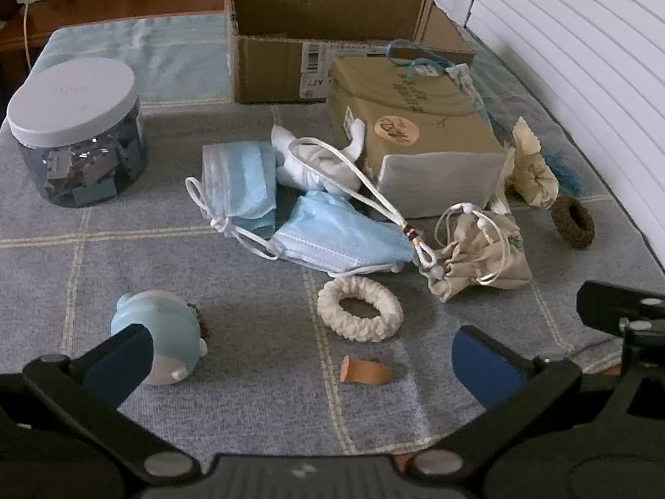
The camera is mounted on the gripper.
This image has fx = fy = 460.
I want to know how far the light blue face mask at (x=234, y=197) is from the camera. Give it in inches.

11.4 inches

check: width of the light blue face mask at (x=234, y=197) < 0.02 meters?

no

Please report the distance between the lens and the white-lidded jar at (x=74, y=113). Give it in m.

0.272 meters

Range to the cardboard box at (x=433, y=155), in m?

0.282 meters

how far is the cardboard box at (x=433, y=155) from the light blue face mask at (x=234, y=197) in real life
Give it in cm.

12.8 centimeters

